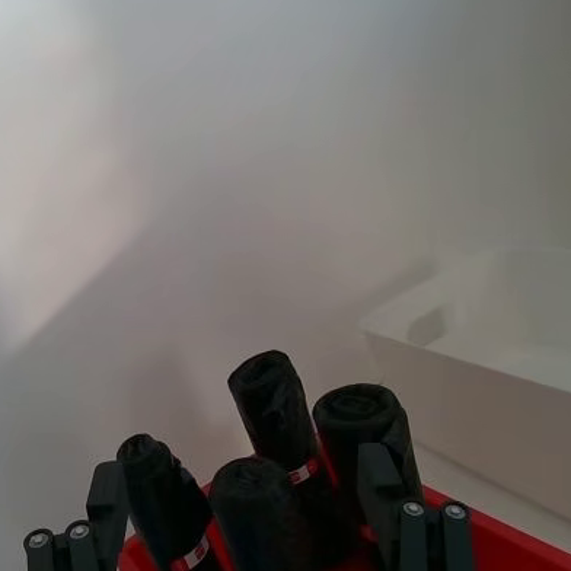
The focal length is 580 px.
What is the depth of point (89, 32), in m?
0.456
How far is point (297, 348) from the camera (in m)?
0.574
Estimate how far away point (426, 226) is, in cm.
63.2
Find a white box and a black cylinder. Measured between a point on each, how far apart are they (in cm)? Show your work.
White box: at (530, 363), depth ≈ 55.4 cm
Black cylinder: at (252, 495), depth ≈ 25.2 cm
Offset in the image plane ≈ 28.9 cm
Depth offset = 55.4 - 25.2 = 30.2 cm
Distance = √(offset in the image plane² + depth offset²) = √(28.9² + 30.2²) = 41.8 cm
